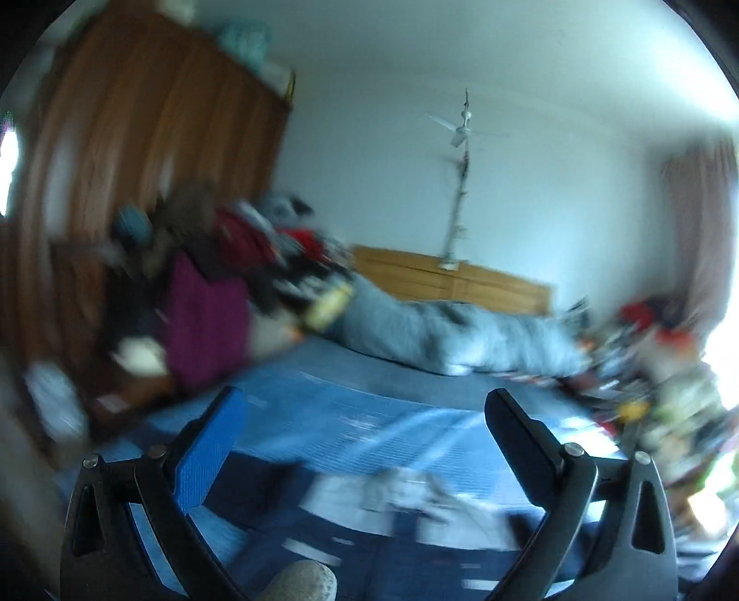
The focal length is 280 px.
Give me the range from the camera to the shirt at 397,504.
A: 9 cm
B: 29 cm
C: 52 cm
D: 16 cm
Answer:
C
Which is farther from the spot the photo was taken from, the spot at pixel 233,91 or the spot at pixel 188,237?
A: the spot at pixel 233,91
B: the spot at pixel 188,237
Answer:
A
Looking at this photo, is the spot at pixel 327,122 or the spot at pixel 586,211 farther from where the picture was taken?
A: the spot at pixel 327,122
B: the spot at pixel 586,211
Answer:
A
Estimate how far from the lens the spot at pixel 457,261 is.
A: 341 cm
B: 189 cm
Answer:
B
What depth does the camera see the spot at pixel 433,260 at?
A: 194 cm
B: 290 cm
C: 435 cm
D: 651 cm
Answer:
A
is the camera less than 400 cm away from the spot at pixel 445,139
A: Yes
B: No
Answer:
A
